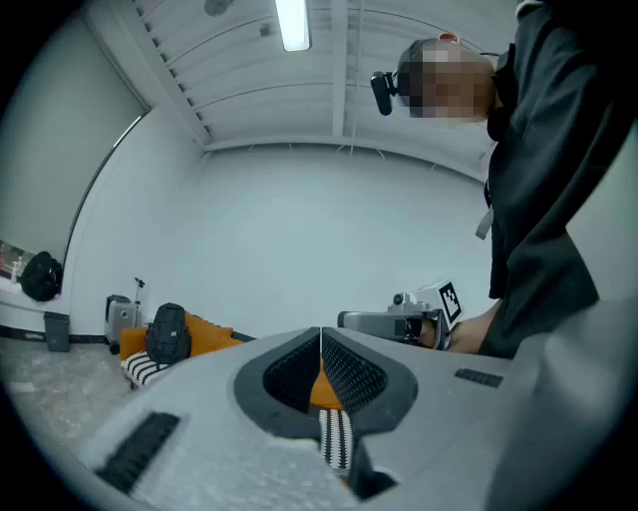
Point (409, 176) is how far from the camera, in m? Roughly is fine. 1.33 meters
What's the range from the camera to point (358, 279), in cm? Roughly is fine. 114 centimeters
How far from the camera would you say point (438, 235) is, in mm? 1164 millimeters
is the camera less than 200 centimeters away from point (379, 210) Yes
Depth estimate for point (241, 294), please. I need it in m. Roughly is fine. 1.15 meters
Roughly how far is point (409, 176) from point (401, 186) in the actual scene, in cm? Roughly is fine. 19 centimeters
